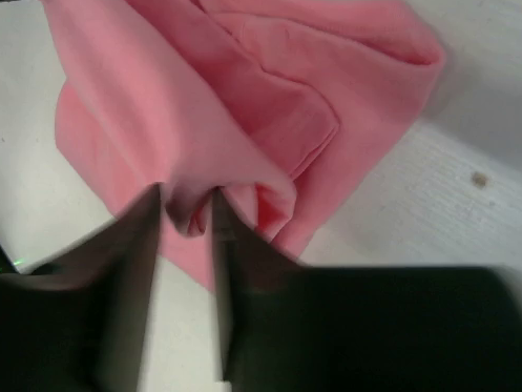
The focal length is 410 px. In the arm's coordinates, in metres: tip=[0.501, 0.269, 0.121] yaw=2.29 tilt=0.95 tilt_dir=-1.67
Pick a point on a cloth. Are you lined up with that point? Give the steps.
Cloth: pixel (293, 107)
Spot straight below the gripper: (252, 168)
Error right in the image ≈ -0.008 m (measured in the arm's xy plane; from this camera angle, the point appears right of the landing spot)
Error up in the image ≈ 0.020 m
Image right, in the arm's axes = (cos(yaw), sin(yaw)) = (cos(2.29), sin(2.29)) = (-0.659, 0.752)
Image up, in the arm's axes = (-sin(yaw), cos(yaw)) = (-0.752, -0.659)
Move = error right · image right + error up · image up = -0.008 · (-0.659, 0.752) + 0.020 · (-0.752, -0.659) = (-0.010, -0.019) m
Goal = tip + move = (0.501, 0.269) + (-0.010, -0.019) = (0.491, 0.250) m
Distance to move = √((-0.010)² + (-0.019)²) = 0.021 m
Lined up (within 0.02 m)? 0.021 ≥ 0.02, so no
